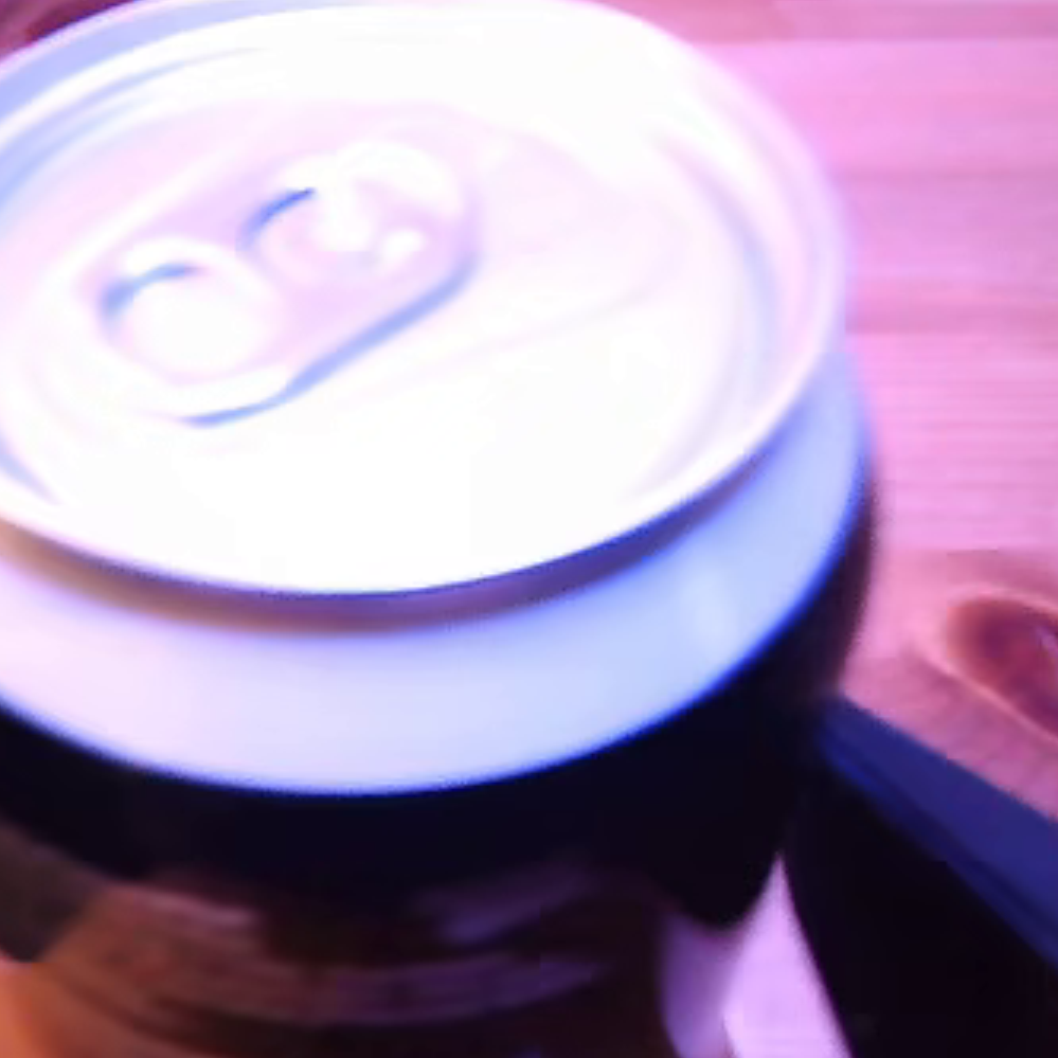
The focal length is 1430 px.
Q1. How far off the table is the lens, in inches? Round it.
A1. It's 6 inches up.

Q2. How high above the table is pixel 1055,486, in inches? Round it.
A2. It's 0 inches up.

